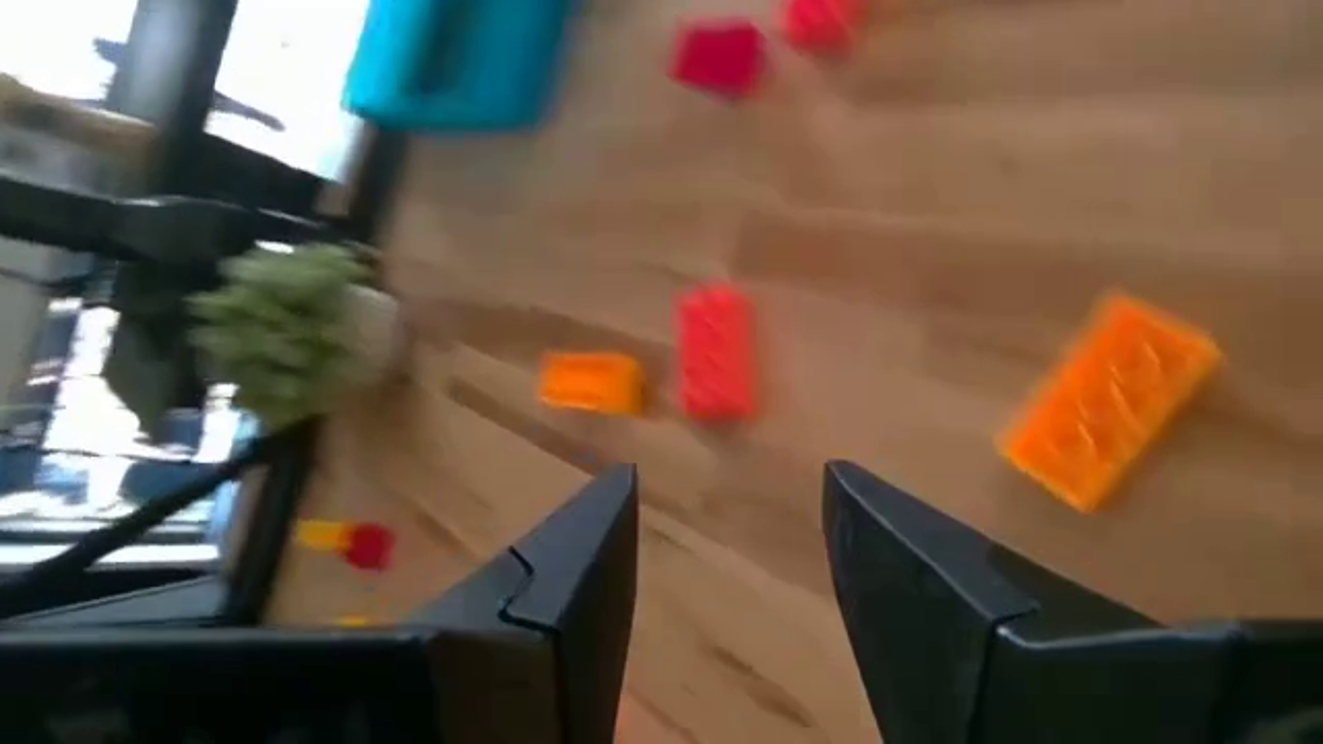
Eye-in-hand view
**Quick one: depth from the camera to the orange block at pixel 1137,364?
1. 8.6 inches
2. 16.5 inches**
1

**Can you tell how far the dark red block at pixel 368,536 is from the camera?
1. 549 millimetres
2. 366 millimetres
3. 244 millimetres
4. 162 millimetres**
1

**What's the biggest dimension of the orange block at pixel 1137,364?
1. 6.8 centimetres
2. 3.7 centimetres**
1

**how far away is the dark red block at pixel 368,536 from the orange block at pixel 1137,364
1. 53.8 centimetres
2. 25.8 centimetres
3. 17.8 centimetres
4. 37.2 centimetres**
1

